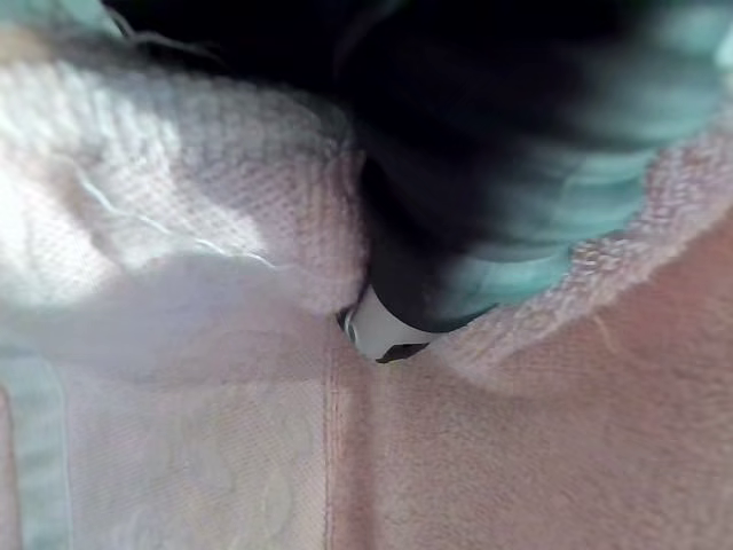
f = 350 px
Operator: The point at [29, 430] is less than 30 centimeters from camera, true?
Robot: Yes.
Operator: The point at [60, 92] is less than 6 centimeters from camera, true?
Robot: No.
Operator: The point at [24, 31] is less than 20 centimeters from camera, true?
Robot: Yes.
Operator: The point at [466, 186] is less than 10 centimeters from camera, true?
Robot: Yes.
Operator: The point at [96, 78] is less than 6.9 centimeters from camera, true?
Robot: No.
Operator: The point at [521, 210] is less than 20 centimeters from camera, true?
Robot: Yes.
